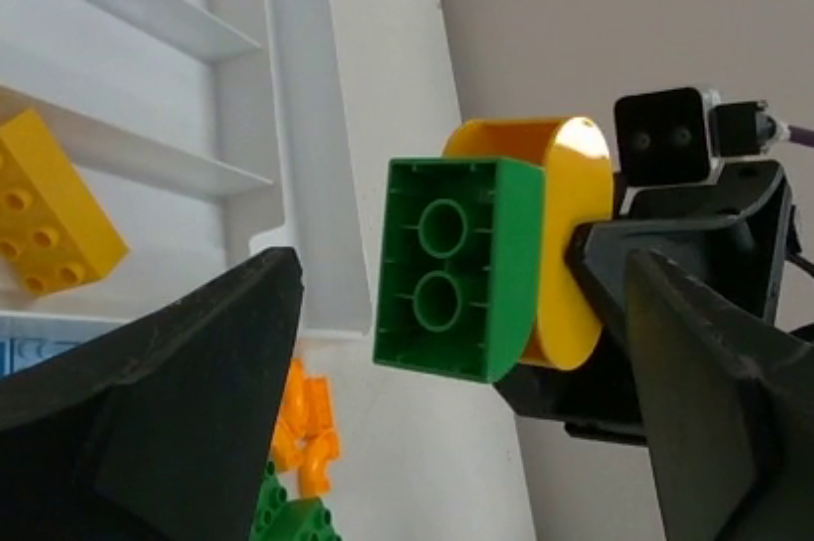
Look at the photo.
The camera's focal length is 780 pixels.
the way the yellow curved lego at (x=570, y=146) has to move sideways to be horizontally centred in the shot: left.
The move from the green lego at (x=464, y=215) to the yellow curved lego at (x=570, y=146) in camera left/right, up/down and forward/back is 2.5 cm to the right, 1.6 cm up and 2.3 cm forward.
